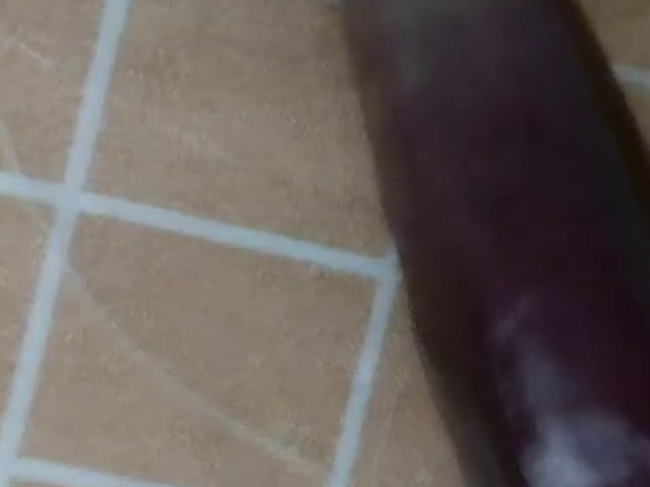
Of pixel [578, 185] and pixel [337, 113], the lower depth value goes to pixel [578, 185].
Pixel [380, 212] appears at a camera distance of 21.8 cm.
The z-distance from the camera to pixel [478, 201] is 18.2 cm.
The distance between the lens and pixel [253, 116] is 21.6 cm.
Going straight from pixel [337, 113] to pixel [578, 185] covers 5.0 cm.
